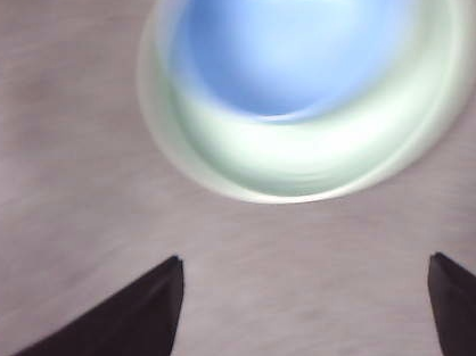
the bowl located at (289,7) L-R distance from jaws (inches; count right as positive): -0.4
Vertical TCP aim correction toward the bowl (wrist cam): up
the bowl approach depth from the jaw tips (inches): 9.8
